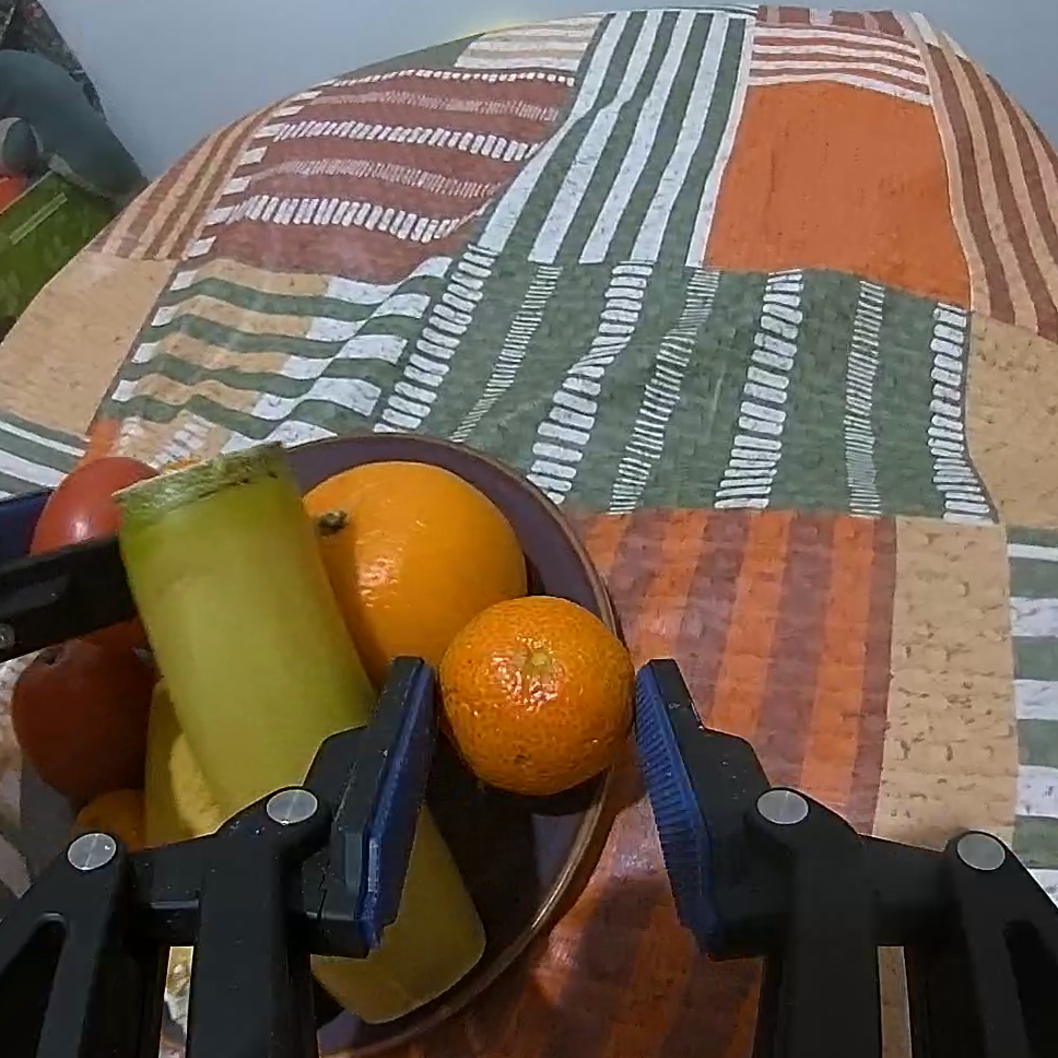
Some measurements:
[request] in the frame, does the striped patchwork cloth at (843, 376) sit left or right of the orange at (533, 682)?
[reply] Right
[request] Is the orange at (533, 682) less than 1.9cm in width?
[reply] No
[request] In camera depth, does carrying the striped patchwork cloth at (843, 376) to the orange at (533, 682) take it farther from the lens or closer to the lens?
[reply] Closer
